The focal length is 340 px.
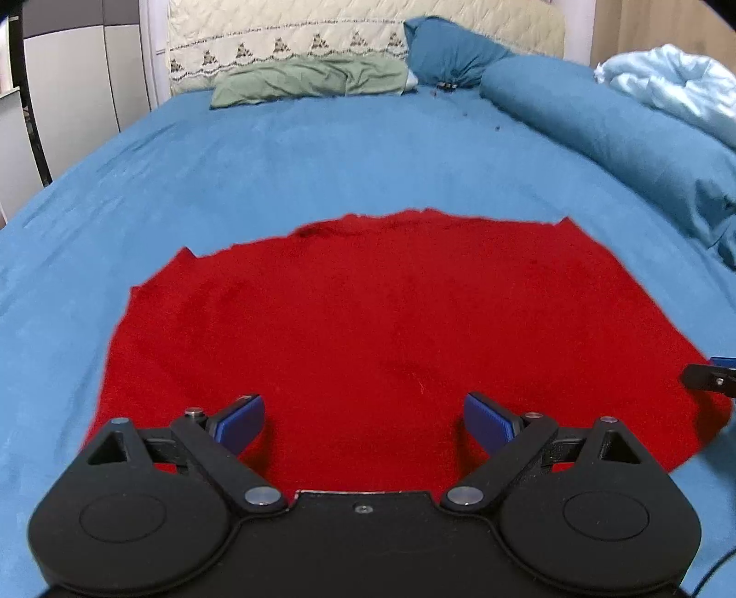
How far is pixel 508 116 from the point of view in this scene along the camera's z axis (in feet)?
2.505

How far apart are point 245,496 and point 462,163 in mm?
517

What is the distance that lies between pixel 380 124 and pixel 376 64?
19.62 inches

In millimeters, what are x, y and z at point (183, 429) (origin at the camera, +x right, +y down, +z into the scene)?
(-52, 32, 87)

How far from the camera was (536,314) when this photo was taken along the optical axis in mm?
232

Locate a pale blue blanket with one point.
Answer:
(676, 87)

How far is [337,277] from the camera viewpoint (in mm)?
259

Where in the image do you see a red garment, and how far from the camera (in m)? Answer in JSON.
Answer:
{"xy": [377, 317], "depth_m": 0.230}

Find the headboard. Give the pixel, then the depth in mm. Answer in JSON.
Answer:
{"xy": [359, 34], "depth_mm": 1018}

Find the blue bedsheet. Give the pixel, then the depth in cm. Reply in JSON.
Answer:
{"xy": [276, 175], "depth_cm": 41.8}

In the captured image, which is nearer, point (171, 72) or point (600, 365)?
point (600, 365)

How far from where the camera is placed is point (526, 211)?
0.366m

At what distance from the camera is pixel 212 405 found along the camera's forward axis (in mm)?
180

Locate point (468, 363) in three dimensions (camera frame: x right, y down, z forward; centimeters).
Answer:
(6.5, 2.6, 20.4)

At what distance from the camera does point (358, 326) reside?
22.5 centimetres

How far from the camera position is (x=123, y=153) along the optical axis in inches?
21.80

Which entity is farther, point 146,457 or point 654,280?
point 654,280

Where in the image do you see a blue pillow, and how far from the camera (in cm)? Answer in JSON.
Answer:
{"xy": [450, 50], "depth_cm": 97.0}

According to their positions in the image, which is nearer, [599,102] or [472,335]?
[472,335]

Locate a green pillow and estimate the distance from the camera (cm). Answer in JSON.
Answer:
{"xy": [313, 80], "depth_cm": 84.7}

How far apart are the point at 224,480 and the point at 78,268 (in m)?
0.368

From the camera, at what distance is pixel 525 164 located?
48.4 centimetres

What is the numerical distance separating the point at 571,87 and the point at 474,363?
766 mm
